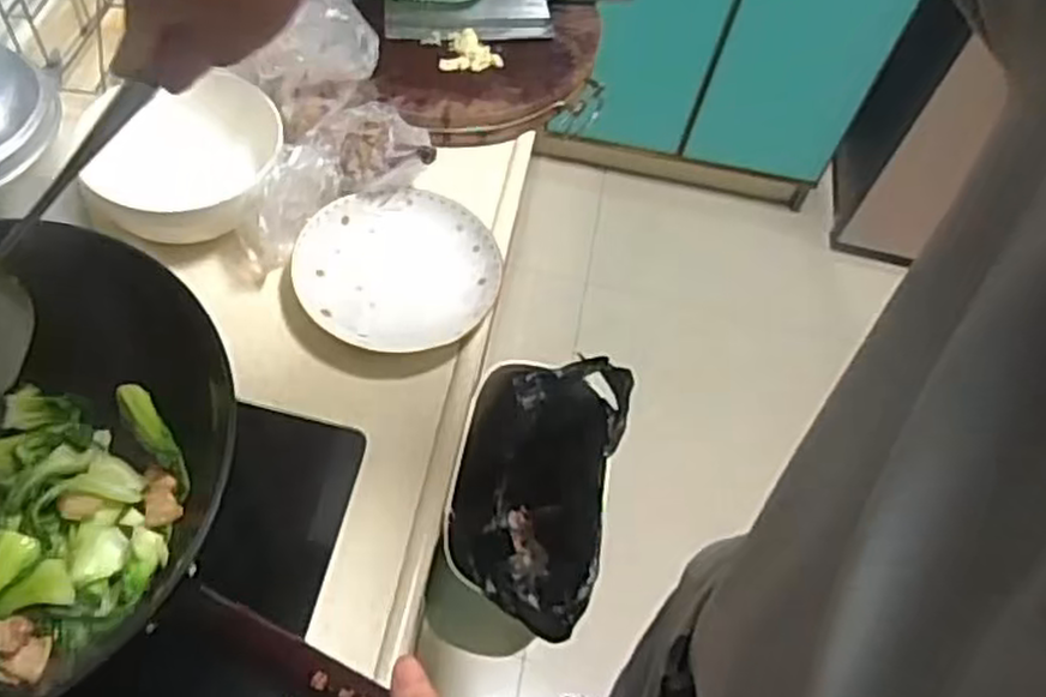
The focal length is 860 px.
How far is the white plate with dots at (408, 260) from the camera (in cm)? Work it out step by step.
Opposite edges: (288, 269), (502, 269)
Physical size: about 21.1 cm
Size in pixels = 502 - 288 = 214 px
Distance from the camera = focal length * physical size / size in pixels = 860 * 21.1 / 214 = 84.8 cm
